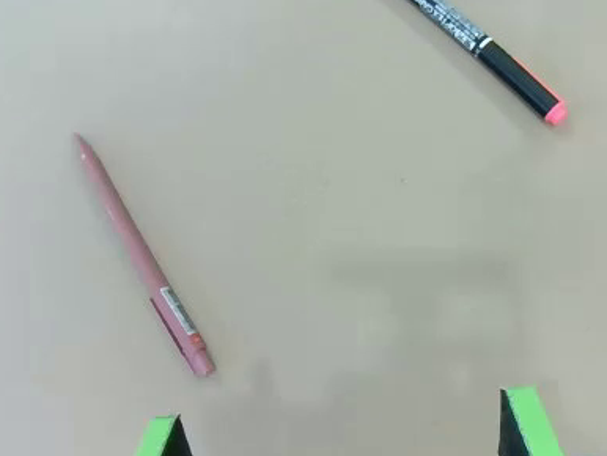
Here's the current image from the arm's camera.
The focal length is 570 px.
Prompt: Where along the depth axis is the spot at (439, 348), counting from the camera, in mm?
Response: 238 millimeters

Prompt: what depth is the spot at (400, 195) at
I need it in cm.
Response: 25.2 centimeters

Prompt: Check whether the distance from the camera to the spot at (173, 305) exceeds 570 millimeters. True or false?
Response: false

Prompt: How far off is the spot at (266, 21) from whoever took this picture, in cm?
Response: 27.9 centimeters

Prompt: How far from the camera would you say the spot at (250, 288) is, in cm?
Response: 26.0 centimeters

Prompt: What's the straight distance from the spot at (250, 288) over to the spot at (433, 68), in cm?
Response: 13.3 centimeters

